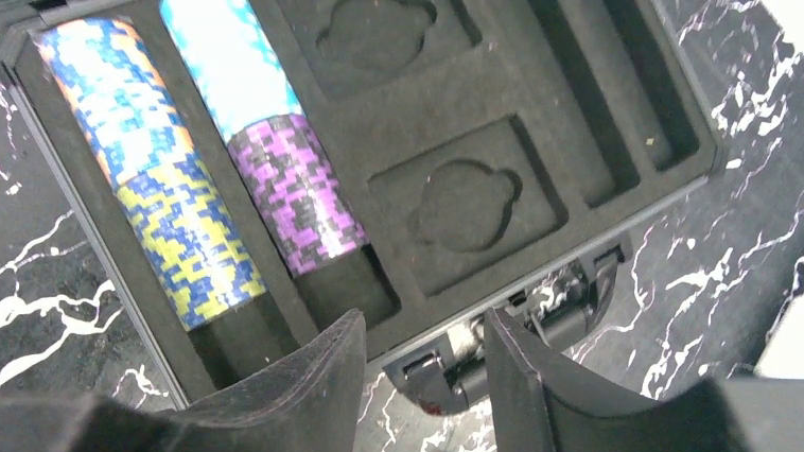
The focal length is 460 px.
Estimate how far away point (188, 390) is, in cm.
20.2
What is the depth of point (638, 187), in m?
0.26
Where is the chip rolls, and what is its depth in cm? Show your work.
Location: (161, 180)
Edge pixels: (111, 185), (192, 142)
Size in the image = √((192 - 111)² + (185 - 142)²) = 92 px
Physical size ≈ 3.7 cm
Distance from the camera = focal length · physical size / size in the image = 460 · 3.7 / 92 = 18.5 cm
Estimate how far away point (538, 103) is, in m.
0.27
